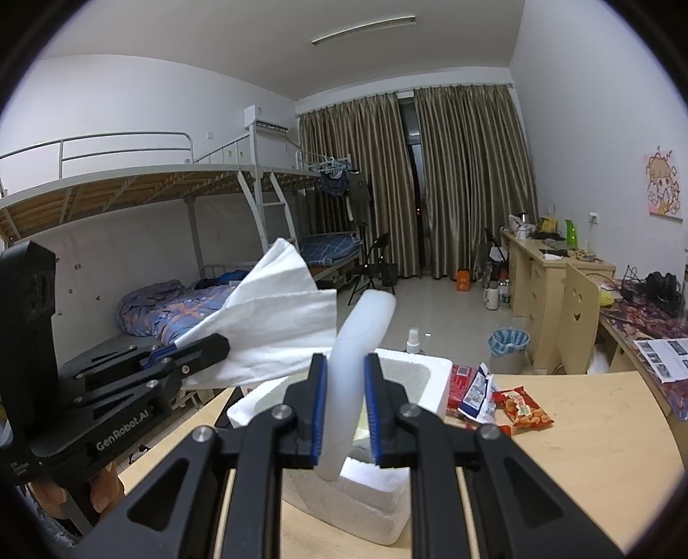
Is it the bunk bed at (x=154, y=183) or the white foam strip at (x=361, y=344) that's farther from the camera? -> The bunk bed
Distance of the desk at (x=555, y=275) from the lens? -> 3.8 feet
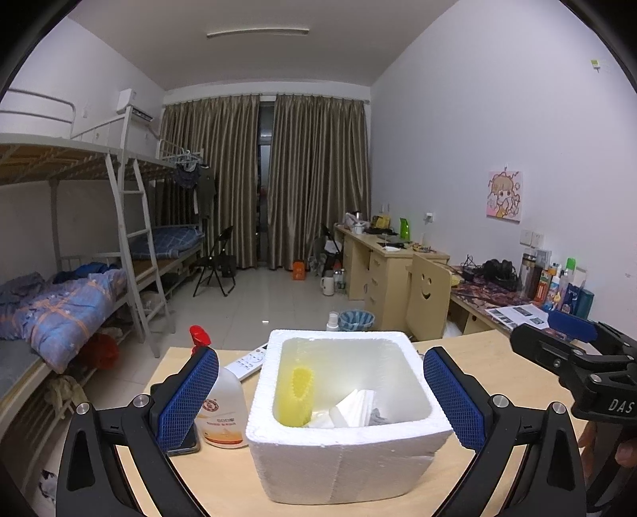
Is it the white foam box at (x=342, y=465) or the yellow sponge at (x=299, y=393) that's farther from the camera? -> The yellow sponge
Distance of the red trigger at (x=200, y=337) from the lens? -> 0.7 feet
